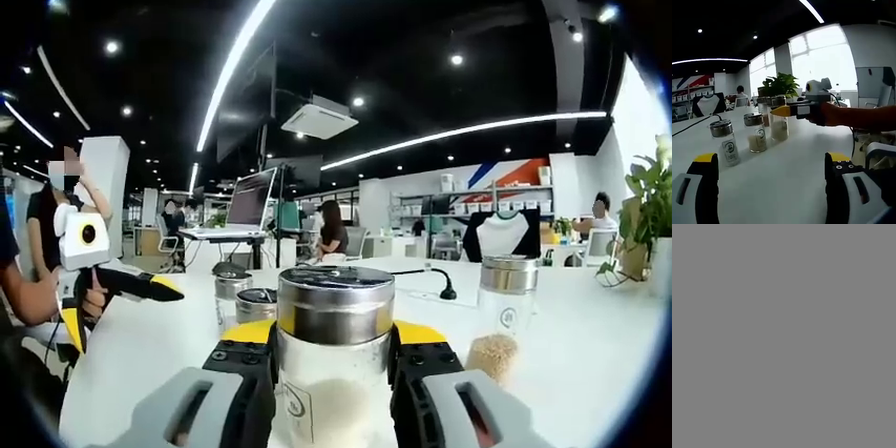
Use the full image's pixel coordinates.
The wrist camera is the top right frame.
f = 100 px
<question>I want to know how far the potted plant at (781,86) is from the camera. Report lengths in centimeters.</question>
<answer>about 94.0 centimeters</answer>
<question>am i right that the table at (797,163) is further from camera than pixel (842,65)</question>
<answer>no</answer>
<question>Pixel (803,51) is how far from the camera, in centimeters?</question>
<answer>about 232.3 centimeters</answer>
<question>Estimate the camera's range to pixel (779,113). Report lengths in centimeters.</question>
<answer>about 23.8 centimeters</answer>
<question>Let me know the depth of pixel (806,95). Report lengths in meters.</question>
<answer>about 0.305 meters</answer>
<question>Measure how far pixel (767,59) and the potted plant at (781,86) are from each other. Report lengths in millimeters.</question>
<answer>about 2894 millimeters</answer>
